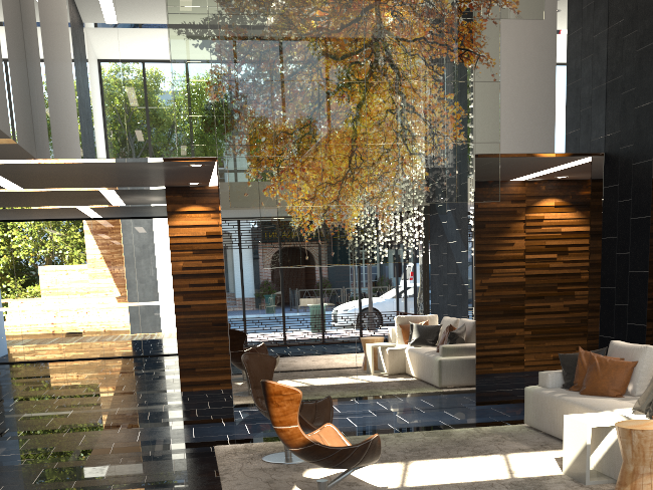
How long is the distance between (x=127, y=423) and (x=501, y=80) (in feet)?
18.4

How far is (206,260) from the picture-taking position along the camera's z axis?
12417 mm

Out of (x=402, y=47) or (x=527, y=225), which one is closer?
(x=402, y=47)

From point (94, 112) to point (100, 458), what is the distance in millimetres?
3586

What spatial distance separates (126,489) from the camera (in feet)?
21.3

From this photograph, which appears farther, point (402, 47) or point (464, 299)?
point (464, 299)

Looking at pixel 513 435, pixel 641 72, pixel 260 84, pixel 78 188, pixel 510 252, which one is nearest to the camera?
pixel 513 435

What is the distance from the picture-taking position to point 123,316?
59.8ft

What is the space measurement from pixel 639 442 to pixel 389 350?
4.51m

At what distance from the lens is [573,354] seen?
26.7ft

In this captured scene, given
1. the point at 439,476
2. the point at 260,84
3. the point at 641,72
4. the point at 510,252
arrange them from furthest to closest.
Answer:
the point at 510,252 → the point at 641,72 → the point at 260,84 → the point at 439,476

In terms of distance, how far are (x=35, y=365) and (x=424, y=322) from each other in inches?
393

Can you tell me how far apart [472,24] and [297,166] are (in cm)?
217

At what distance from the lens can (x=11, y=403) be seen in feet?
38.6

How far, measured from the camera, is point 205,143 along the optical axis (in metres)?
8.64

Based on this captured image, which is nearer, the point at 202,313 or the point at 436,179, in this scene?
the point at 436,179

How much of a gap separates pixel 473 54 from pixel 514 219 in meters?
4.50

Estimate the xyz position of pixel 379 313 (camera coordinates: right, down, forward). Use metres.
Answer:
(0.59, 0.76, 9.79)

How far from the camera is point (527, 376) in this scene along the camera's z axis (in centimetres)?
1256

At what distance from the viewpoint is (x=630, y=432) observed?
5.51m

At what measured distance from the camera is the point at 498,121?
9.11 m

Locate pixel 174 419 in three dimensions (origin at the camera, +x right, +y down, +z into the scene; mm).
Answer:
(-1757, 1963, 9842)

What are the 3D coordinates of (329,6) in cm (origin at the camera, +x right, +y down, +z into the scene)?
(3, -215, 888)
